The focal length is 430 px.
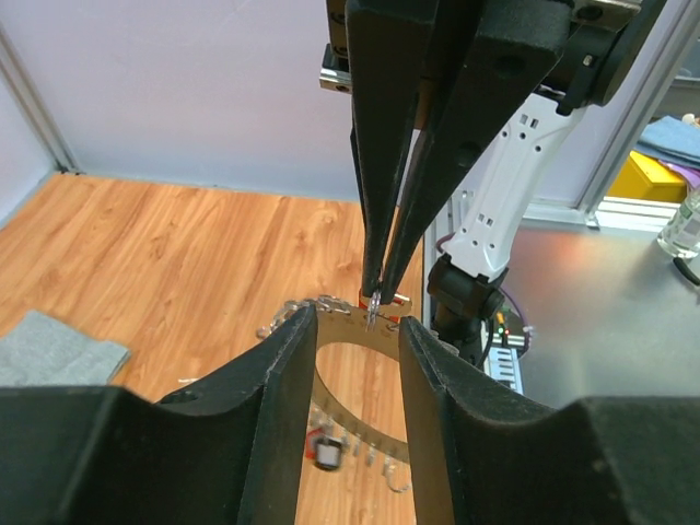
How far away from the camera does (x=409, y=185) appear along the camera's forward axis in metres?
0.151

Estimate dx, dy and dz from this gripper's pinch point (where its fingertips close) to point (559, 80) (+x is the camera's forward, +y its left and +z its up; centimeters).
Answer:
(20.7, -17.1, 17.5)

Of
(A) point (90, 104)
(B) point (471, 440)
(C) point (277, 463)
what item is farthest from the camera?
(A) point (90, 104)

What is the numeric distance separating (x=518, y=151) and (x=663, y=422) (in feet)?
1.339

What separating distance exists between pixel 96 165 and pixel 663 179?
1299mm

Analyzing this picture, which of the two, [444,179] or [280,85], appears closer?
[444,179]

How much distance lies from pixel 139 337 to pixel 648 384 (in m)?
0.688

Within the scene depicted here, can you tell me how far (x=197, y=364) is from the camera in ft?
1.831

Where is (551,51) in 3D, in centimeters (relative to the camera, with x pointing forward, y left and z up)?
(9.8, -4.5, 5.0)

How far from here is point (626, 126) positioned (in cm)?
66.7

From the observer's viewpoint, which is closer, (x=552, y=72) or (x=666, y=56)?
(x=552, y=72)

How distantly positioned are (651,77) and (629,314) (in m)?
0.348

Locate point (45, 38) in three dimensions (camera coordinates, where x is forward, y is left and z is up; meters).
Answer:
(0.679, 0.501, 0.366)

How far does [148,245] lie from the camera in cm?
69.5

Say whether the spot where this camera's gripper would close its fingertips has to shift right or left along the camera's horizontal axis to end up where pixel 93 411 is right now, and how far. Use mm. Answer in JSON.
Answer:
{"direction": "left", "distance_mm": 20}

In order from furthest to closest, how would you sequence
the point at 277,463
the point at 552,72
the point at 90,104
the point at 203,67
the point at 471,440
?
the point at 90,104 > the point at 203,67 > the point at 552,72 > the point at 277,463 > the point at 471,440

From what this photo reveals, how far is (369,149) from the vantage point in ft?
0.450

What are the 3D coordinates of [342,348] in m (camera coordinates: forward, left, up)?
(0.582, 0.019, -0.111)

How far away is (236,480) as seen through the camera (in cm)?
6.2

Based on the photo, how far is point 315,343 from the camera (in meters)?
0.142

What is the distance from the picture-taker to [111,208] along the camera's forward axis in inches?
29.55

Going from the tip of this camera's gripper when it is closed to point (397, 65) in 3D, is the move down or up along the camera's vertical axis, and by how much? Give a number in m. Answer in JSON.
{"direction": "up", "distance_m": 0.071}

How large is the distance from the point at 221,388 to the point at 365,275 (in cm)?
10.7

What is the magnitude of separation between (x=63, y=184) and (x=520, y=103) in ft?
2.968

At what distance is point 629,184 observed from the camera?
1.108m

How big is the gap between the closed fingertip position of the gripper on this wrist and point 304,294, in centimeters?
49.9

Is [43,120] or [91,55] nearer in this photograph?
[91,55]
